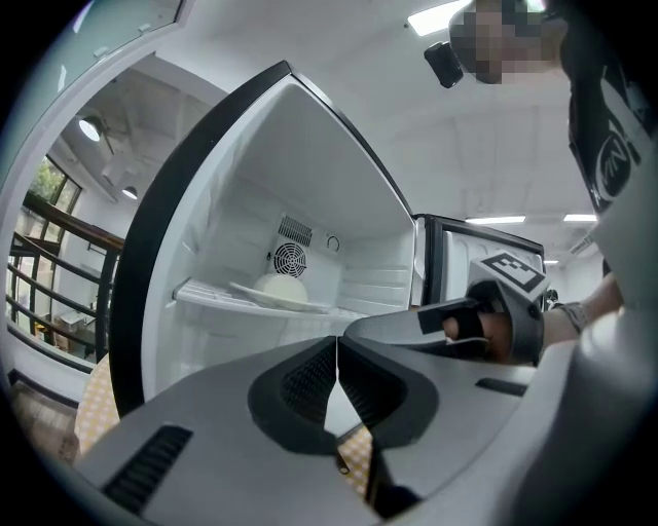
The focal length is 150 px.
Quick one: depth of the spot at pixel (290, 265)? [m] A rough figure will do.

Approx. 0.34 meters.

From the camera's point of view, is the spot at pixel (452, 332) more than 0.033 meters away? (Y/N)

Y.

Which of these two is further from the camera: the spot at pixel (210, 318), the spot at pixel (413, 270)?

The spot at pixel (413, 270).

From the viewpoint of this shot, is the spot at pixel (305, 328) under 0.2 meters away? (Y/N)

N.

From this vantage point, how far off is the spot at pixel (207, 239)? [m] A rough figure will do.

Approx. 0.22 meters.

What distance separates the spot at pixel (425, 176) from the camera? [m] A rough figure will do.

Approx. 2.54 meters.

Find the real distance, not the image one, between the spot at pixel (425, 176) and the spot at pixel (305, 328). [m] A rough figure will do.

Approx. 3.42 meters.

